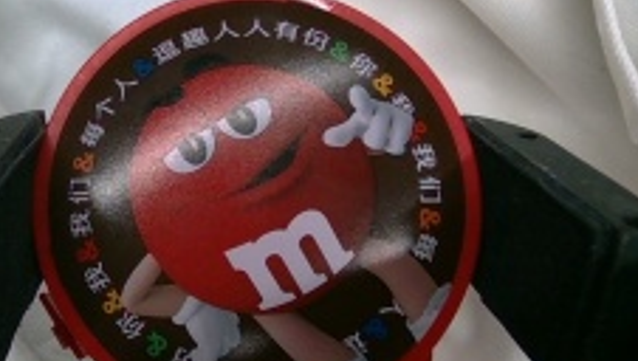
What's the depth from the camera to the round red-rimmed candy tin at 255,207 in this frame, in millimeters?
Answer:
78 millimeters
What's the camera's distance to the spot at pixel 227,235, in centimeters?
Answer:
7.7 centimeters
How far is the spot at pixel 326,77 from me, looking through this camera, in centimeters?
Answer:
8.0 centimeters
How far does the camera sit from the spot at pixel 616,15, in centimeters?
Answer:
14.8 centimeters
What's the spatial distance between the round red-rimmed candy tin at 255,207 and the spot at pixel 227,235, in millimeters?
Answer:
5 millimeters
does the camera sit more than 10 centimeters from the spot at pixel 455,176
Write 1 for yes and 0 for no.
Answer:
0
